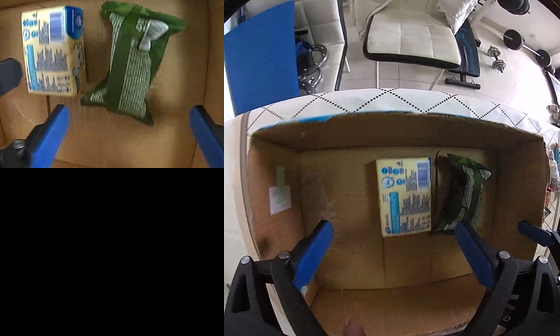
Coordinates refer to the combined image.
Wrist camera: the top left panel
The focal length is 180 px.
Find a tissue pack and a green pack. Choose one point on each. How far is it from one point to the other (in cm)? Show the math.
Tissue pack: at (51, 50), depth ≈ 16.6 cm
Green pack: at (133, 61), depth ≈ 15.0 cm
Offset across the image ≈ 8.0 cm
Depth offset = 16.6 - 15.0 = 1.6 cm
Straight-line distance = √(offset across the image² + depth offset²) = √(8.0² + 1.6²) = 8.2 cm
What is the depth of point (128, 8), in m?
0.169
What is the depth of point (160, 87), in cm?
19.5
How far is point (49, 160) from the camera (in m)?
0.075
